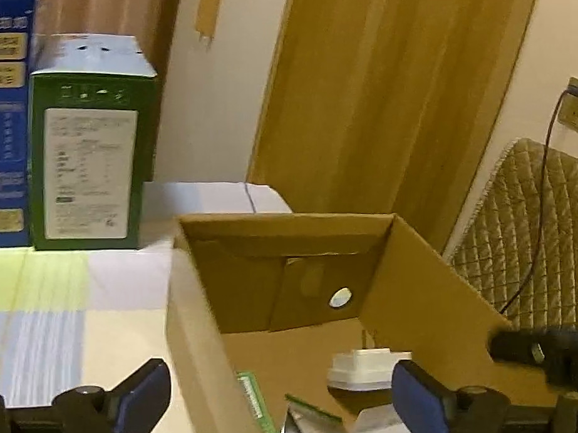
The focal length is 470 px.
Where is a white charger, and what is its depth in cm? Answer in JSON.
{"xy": [366, 368], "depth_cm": 37.2}
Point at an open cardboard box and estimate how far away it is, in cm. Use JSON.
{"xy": [444, 286], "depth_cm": 36.8}
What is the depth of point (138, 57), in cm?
47.5
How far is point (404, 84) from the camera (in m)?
0.717
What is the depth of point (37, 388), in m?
0.320
